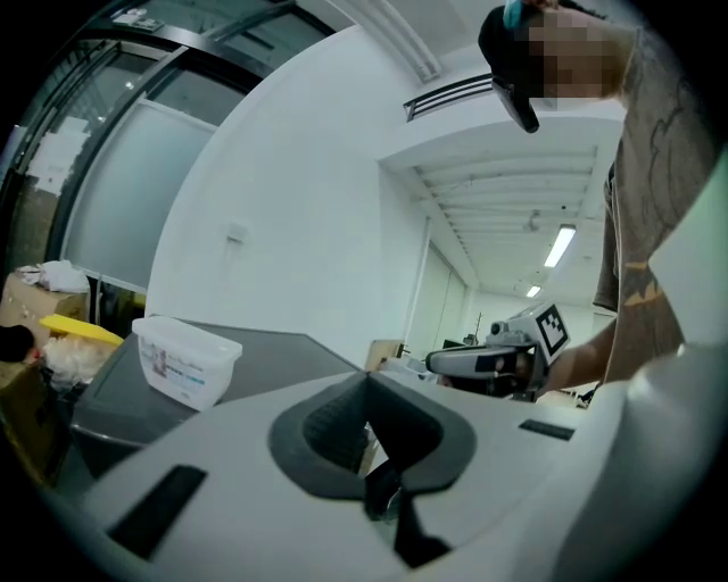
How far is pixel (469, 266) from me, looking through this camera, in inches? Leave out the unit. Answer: 152.4
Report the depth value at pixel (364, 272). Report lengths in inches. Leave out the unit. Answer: 58.7
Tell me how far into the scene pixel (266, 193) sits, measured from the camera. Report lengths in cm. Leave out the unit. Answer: 84.1
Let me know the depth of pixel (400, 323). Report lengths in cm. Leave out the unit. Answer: 205.0
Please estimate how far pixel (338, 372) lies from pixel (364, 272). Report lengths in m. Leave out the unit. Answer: 1.118
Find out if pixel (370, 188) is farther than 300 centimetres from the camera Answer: No.
